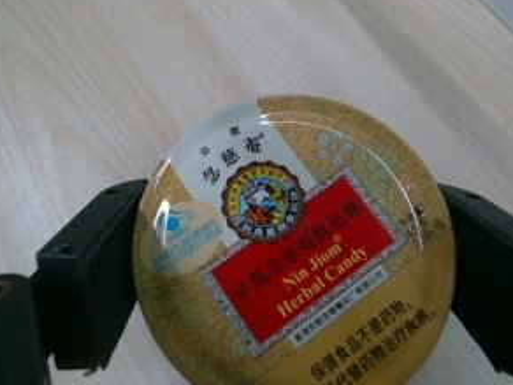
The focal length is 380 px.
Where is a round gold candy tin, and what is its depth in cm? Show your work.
Position in the image: (296, 241)
Opposite edges: (134, 241), (452, 237)
Size in pixels = √((452 - 134)² + (241 - 237)²) = 318 px
Actual size ≈ 6.0 cm
Distance from the camera = focal length × actual size / size in pixels = 380 × 6.0 / 318 = 7.2 cm
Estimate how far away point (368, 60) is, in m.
0.14
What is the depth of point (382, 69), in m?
0.14
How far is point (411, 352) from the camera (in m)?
0.07
